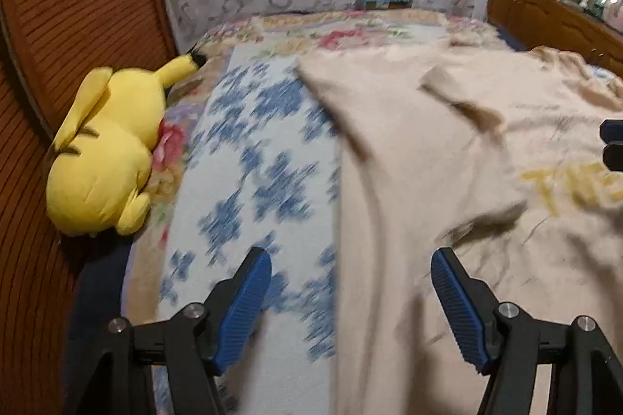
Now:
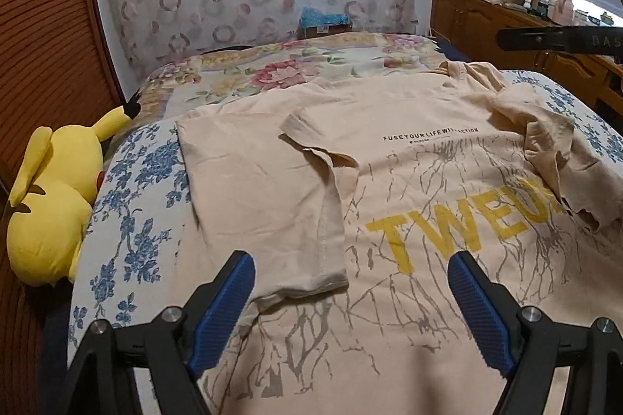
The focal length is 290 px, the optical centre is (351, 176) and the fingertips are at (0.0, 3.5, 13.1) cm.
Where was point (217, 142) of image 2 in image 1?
[359, 83]
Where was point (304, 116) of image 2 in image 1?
[449, 71]
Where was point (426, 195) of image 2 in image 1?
[557, 157]
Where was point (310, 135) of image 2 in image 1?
[455, 89]
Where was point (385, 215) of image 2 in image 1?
[532, 168]
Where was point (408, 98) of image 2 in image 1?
[519, 73]
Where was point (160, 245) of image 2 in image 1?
[306, 179]
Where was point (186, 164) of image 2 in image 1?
[324, 99]
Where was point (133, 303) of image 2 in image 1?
[275, 243]
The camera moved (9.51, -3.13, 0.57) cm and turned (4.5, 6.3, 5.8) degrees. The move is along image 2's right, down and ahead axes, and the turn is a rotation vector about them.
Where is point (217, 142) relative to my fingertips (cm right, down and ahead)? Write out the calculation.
Same point in image 1: (359, 83)
Lens distortion: too large to triangulate
Depth ≈ 24.7 cm
Right of the camera ≈ -12.4 cm
Down from the camera ≈ -3.1 cm
From the fingertips = (right, down, depth) − fingertips = (-12.4, -3.1, 24.7) − (0.0, 3.5, 13.1) = (-12.4, -6.6, 11.6) cm
Is that point where the fingertips would close? no
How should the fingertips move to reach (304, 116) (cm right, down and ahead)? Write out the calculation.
Same point in image 1: (449, 71)
Lens distortion: too large to triangulate
Depth ≈ 26.1 cm
Right of the camera = (x − centre x) × depth ÷ focal length = (304 − 351) × 26.1 ÷ 290 = -4.2 cm
Down from the camera = (y − centre y) × depth ÷ focal length = (116 − 176) × 26.1 ÷ 290 = -5.4 cm
From the fingertips = (right, down, depth) − fingertips = (-4.2, -5.4, 26.1) − (0.0, 3.5, 13.1) = (-4.2, -8.9, 13.0) cm
Is that point where the fingertips would close? no
